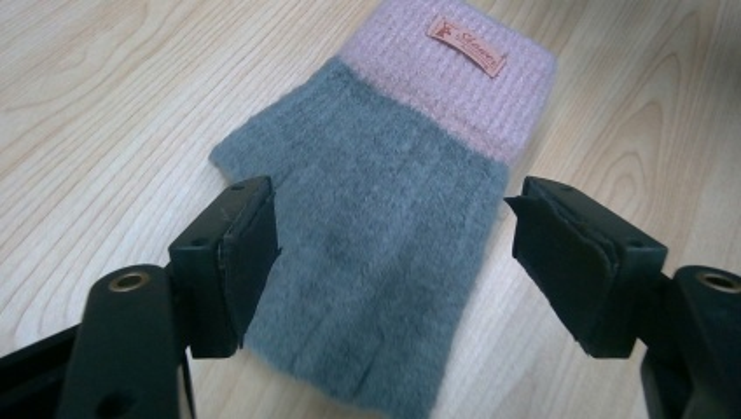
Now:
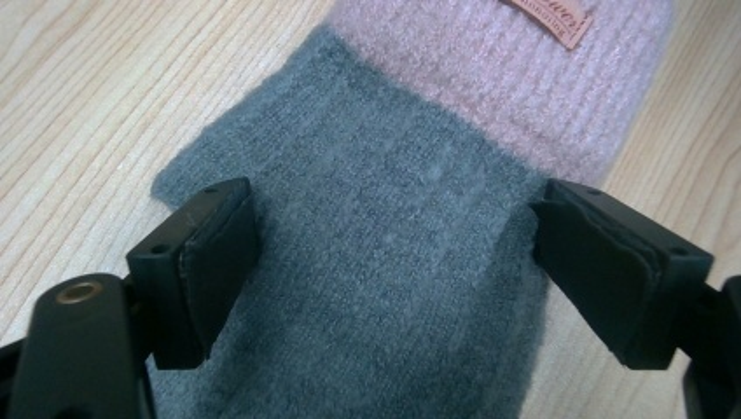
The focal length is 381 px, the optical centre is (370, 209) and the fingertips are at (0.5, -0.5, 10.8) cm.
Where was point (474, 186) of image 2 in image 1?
[432, 159]
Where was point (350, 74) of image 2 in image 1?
[352, 87]
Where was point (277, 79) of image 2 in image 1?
[303, 88]
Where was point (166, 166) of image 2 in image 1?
[223, 140]
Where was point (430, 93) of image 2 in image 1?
[404, 99]
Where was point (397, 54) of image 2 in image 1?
[383, 75]
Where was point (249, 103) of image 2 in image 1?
[283, 103]
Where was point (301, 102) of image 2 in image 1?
[319, 103]
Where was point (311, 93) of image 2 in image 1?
[326, 98]
